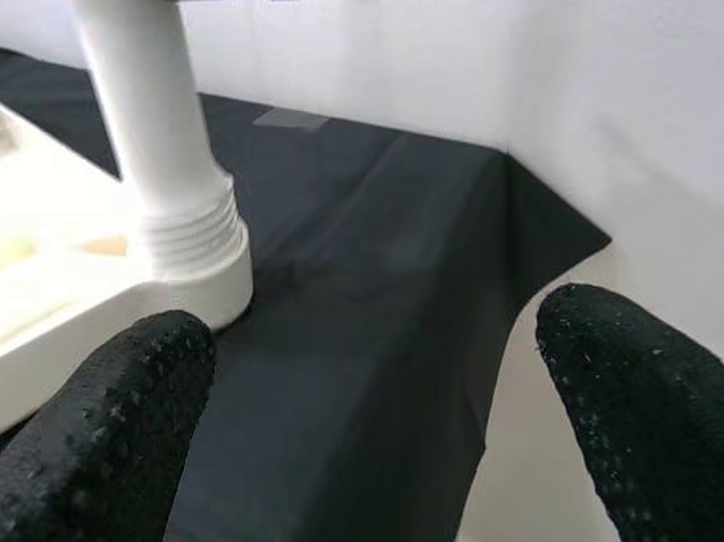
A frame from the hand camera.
* **camera distance difference the point at (508, 254) vs the point at (379, 232):** 95mm
* **the point at (88, 419) camera distance:** 63mm
* **the point at (444, 295) observed depth:** 345mm
* **closer to camera (the point at (278, 290) vs the point at (332, 479)):** the point at (332, 479)
